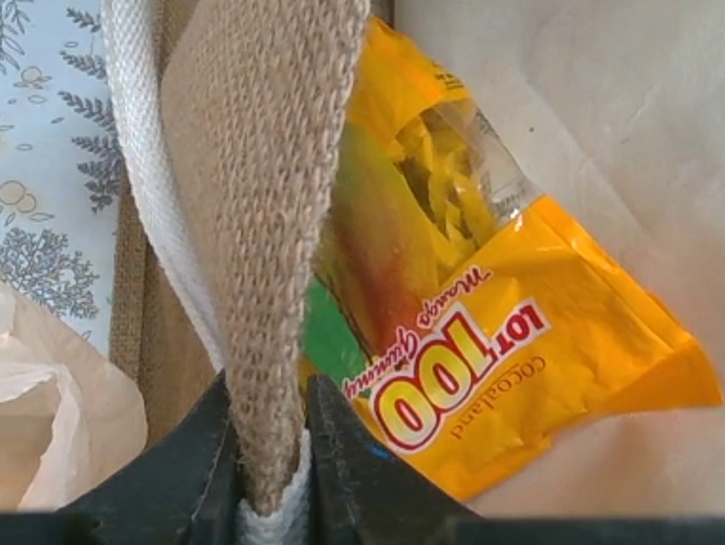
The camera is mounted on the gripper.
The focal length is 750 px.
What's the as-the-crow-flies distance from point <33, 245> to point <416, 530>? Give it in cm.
27.1 cm.
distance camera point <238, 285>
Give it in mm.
109 mm.
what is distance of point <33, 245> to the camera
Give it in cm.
30.0 cm.
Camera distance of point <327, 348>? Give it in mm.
267 mm.
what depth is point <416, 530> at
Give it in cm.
7.3 cm.
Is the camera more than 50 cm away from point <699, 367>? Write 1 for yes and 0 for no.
0
